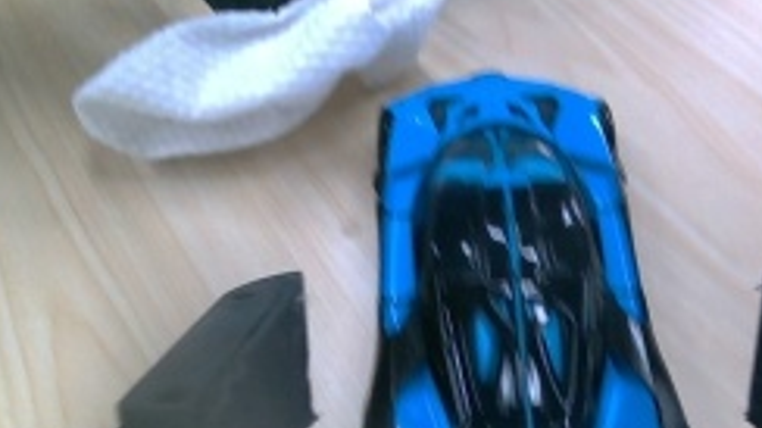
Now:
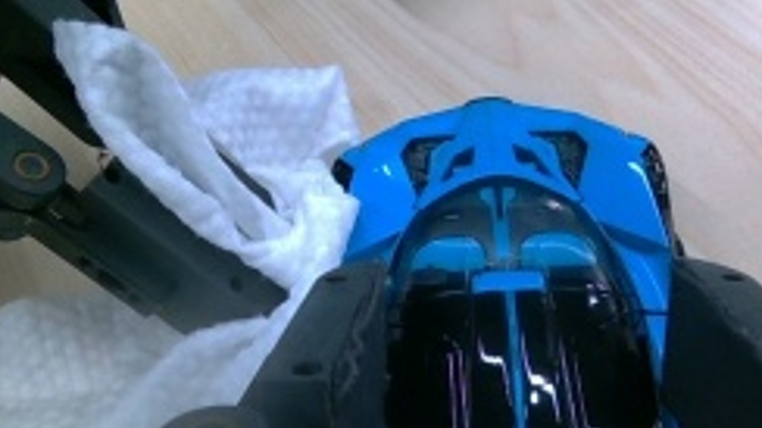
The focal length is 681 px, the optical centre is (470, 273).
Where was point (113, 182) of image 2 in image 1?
moved
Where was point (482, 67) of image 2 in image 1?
[481, 50]
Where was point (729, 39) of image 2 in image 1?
[668, 35]
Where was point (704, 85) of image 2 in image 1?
[647, 68]
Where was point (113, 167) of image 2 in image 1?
moved
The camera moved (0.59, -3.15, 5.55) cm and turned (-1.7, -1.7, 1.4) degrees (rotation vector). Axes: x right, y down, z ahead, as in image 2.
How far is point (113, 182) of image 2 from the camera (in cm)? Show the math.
Match in image 1: it moved, so can't triangulate
Depth by eye ≈ 11.4 cm
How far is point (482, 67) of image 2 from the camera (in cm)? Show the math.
Match in image 1: (481, 50)
Lens distortion: small
Corrected for the turn = (481, 50) rotated by (1.7, 1.7, -1.4) degrees = (496, 27)
Parallax in y = 27 - 67 = -40 px
Pixels from centre = 27 - 273 = -246 px
Depth = (focal length · move down - pixels from centre · move ahead) / parallax = (681 · (-3.15) - (-246) · 5.55) / (-40) = (-2145.15 - (-1365.3)) / (-40) = -779.85 / (-40) = 19.5 cm
